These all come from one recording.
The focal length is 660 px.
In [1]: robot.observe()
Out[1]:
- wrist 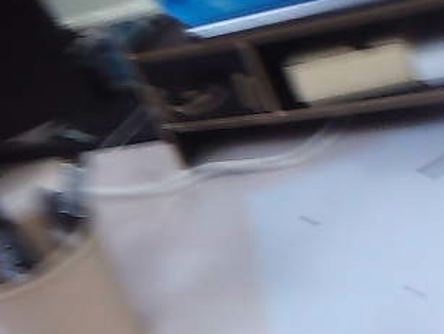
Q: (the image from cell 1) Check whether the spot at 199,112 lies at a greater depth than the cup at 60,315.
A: yes
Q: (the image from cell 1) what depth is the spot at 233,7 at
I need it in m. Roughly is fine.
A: roughly 0.47 m
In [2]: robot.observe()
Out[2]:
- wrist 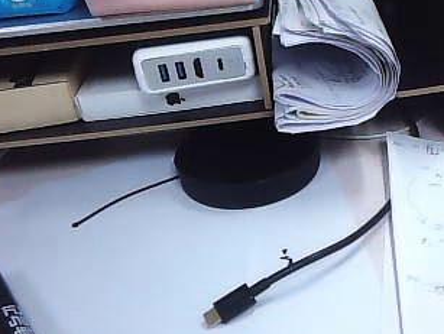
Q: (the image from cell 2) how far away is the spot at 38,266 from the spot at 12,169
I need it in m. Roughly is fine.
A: roughly 0.13 m
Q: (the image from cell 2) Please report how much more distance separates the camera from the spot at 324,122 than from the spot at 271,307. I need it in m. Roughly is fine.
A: roughly 0.06 m
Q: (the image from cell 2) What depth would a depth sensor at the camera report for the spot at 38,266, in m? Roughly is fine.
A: roughly 0.41 m
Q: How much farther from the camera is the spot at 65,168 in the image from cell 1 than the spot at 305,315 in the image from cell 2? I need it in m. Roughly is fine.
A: 0.36 m
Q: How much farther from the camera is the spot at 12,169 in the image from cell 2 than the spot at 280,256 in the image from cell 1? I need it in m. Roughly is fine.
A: 0.10 m
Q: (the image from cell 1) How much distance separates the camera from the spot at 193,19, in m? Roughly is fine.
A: roughly 0.49 m
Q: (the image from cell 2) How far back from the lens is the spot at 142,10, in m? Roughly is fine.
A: roughly 0.41 m
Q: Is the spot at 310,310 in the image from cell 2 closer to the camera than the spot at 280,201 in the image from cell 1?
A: yes
